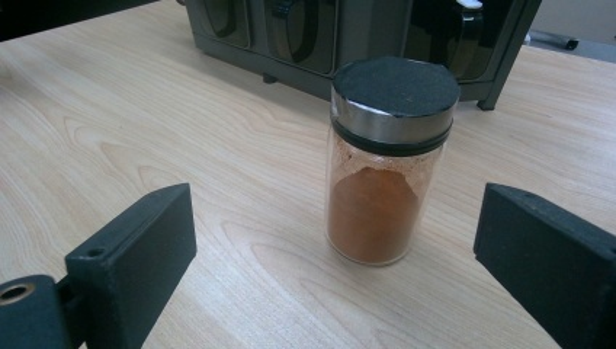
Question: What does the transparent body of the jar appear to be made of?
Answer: The body of the jar appears to be made of clear glass.

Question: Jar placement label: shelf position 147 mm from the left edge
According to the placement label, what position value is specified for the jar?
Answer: The label specifies a position of 147 mm from the left edge.

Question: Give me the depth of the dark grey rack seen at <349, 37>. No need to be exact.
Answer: Roughly 26 cm.

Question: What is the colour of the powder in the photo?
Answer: Reddish-brown.

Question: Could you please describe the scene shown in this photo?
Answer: A glass jar partly filled with reddish-brown powder stands on a table with a light wood-grain surface. The dark jaws of a gripper are visible on either side of it. Behind the jar is a dark grey rack-like object with several compartments.

